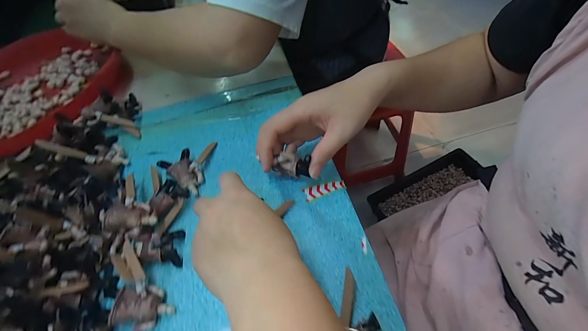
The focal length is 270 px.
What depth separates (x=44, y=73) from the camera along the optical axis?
454 mm

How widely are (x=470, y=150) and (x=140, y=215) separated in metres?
1.35

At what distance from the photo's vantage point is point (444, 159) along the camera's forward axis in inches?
42.70

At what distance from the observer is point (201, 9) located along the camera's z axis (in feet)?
1.01

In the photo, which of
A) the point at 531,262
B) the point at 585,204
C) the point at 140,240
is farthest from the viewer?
the point at 140,240

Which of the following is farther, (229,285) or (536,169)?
(536,169)

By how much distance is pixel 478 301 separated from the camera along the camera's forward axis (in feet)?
0.92

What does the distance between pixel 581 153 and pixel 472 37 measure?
24.0 cm

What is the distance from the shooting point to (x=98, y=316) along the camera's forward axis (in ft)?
0.75

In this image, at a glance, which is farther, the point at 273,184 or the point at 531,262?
the point at 273,184

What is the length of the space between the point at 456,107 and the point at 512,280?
0.699ft

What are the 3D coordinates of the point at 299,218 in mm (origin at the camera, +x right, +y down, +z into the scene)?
(5, 55, 288)

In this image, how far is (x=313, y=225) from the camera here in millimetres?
282

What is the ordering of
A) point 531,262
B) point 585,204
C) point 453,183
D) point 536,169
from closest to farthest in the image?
point 585,204
point 536,169
point 531,262
point 453,183

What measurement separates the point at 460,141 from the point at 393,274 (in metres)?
1.07

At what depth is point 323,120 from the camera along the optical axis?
0.875ft

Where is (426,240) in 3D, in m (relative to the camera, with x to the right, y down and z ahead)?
(0.180, 0.102, 0.372)

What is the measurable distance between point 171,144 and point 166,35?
0.14 metres

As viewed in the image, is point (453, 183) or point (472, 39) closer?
point (472, 39)

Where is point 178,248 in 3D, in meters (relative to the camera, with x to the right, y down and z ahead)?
(-0.117, 0.085, 0.279)

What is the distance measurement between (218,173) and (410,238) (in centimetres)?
28.1

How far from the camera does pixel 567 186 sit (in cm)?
17.6

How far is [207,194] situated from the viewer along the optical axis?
314 mm
